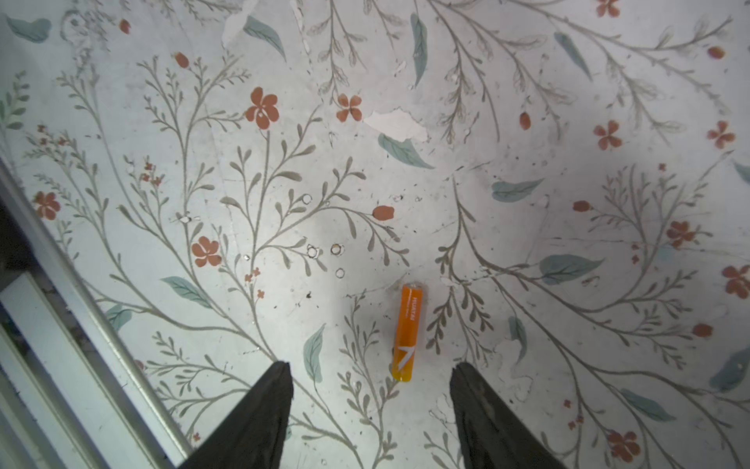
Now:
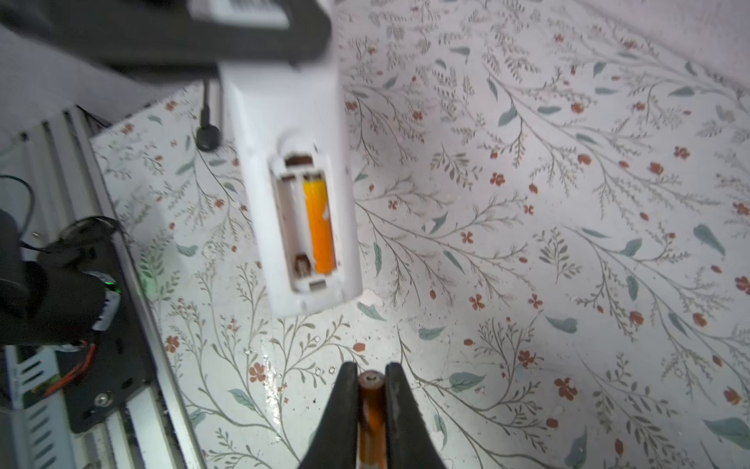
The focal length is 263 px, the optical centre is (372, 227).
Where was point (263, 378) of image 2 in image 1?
[217, 260]
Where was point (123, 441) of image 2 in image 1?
[9, 348]
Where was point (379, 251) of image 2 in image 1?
[422, 32]
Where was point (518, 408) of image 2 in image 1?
[651, 309]
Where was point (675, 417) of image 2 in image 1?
out of view
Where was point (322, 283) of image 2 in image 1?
out of view
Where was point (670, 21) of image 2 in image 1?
out of view
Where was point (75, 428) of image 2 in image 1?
out of view
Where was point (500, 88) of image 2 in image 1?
out of view
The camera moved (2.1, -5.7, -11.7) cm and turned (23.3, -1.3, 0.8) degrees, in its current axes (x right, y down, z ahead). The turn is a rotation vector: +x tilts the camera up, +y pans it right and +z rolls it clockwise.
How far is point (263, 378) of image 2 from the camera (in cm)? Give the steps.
In image 1: (217, 260)
Lens distortion: small, but non-square pixels can throw off triangulation
Depth ≈ 24.0 cm
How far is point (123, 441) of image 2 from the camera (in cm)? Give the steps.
In image 1: (9, 348)
Lens distortion: small, but non-square pixels can throw off triangulation
Depth ≈ 22.9 cm
